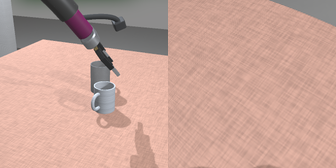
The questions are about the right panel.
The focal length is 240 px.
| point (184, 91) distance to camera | 32.4 cm |
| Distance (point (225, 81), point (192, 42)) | 10.0 cm |
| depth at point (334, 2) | 141.1 cm |
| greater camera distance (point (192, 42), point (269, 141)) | point (192, 42) |
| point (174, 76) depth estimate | 34.2 cm |
